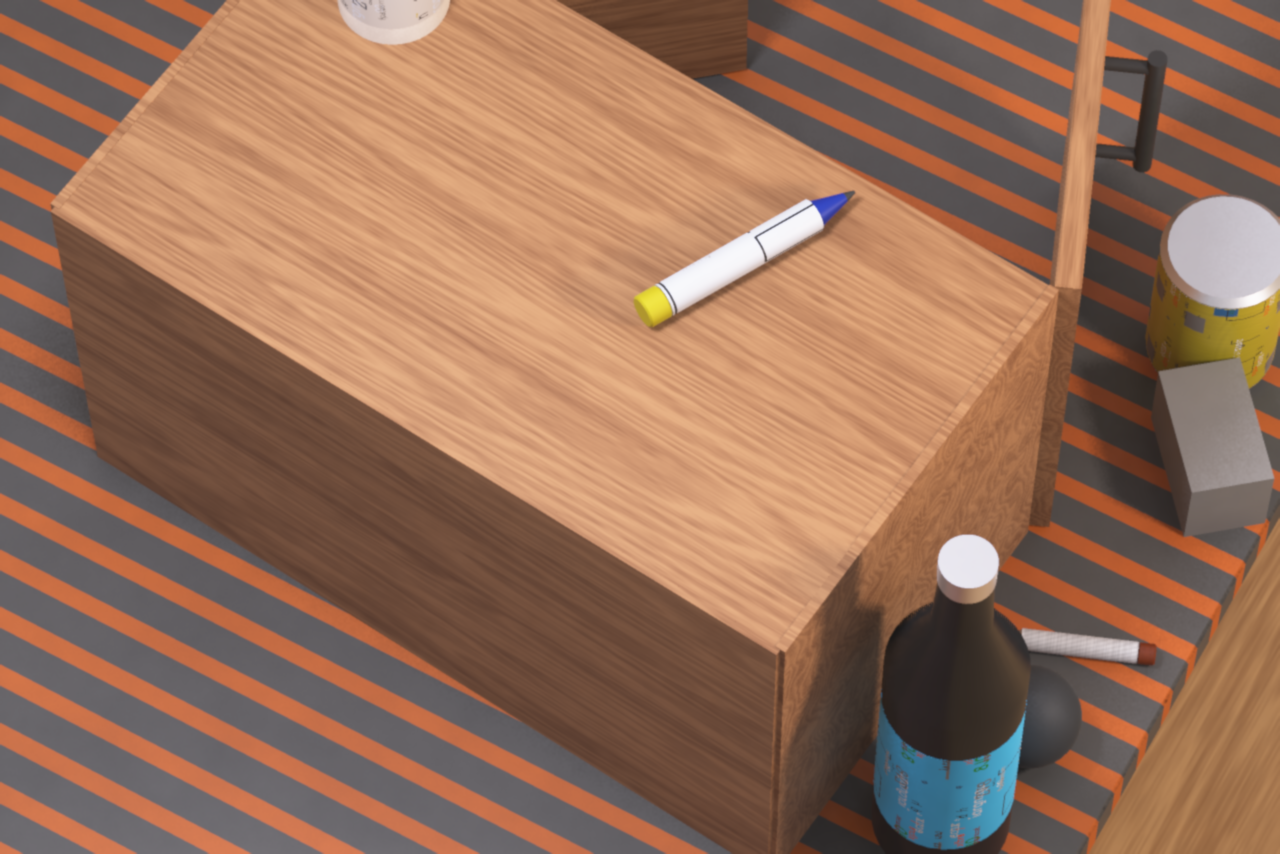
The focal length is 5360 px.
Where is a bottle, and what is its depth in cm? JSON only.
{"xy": [951, 715], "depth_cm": 274.0}
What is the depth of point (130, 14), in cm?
318.3
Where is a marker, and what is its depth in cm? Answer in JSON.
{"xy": [1089, 647], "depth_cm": 296.4}
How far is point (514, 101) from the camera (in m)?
2.835
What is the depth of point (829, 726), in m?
2.842
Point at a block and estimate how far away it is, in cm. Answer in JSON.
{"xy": [1212, 447], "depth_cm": 297.8}
